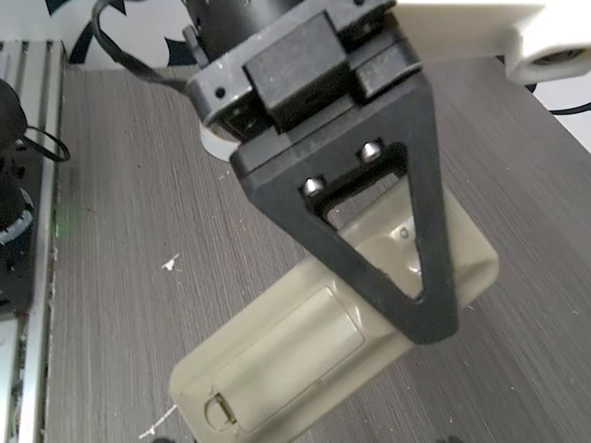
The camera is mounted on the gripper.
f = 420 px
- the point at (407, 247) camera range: 15cm
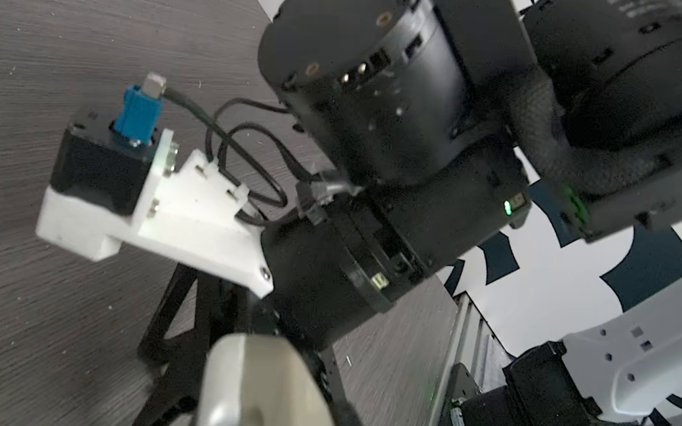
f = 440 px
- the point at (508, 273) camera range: 77cm
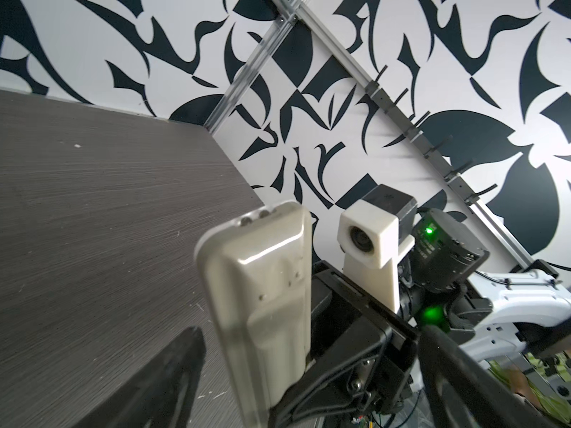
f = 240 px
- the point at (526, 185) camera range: 53cm
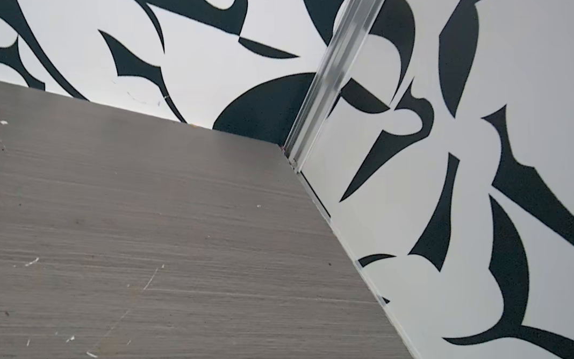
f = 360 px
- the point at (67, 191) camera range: 32cm
